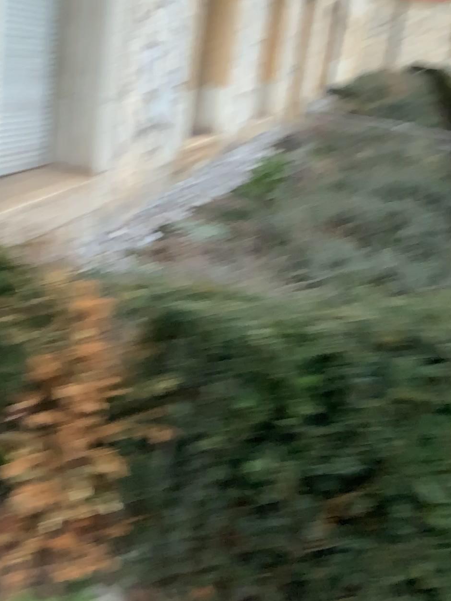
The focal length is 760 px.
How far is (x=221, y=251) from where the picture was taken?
3.88 m

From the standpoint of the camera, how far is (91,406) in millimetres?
1738

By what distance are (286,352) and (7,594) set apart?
2.98ft

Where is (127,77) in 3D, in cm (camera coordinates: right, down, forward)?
(-59, -133, 449)

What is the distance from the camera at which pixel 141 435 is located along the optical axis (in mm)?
1819

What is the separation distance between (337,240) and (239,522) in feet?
8.71

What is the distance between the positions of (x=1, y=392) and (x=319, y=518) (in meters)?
0.75

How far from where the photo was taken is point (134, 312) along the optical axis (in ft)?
5.68

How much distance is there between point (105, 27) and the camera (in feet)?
14.3

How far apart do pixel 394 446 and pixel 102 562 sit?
754mm

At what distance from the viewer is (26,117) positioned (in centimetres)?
388

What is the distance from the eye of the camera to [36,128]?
410 cm

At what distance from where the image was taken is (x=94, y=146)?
455 centimetres

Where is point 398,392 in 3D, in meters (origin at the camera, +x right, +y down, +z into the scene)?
(0.36, 0.19, 1.60)

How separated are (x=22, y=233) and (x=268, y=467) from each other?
2.14 metres

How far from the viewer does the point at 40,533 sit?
181 centimetres

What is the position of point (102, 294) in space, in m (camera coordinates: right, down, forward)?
(-0.28, -0.01, 1.71)
